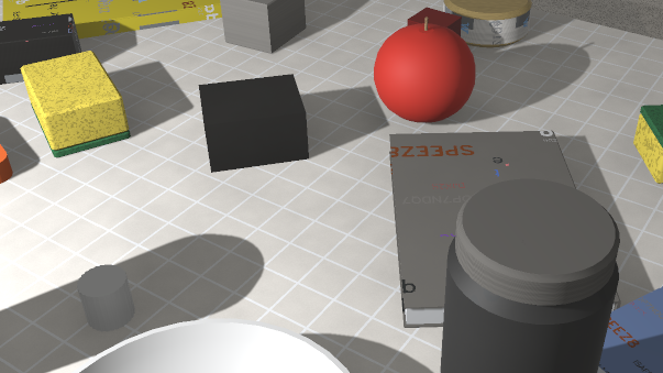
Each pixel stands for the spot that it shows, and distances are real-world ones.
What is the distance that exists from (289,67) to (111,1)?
0.22 m

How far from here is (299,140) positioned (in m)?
0.60

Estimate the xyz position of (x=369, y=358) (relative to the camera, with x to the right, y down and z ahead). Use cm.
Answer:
(2.2, 9.6, 45.0)

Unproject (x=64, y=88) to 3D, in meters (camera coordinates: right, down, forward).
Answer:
(-0.205, -0.075, 0.632)

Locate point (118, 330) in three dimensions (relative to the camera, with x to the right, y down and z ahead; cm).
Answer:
(-12.3, 8.4, 47.6)

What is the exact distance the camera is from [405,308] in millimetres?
457

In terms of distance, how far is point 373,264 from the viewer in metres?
0.51

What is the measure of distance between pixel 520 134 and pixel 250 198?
0.21m

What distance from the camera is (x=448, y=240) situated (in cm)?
50.3

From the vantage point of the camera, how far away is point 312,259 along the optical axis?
519 millimetres

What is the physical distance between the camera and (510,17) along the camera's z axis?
731mm

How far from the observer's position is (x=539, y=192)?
31.6 cm

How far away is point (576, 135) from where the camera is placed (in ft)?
2.05

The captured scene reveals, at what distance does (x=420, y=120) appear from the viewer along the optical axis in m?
0.63

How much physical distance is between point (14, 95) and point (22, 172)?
0.405 ft
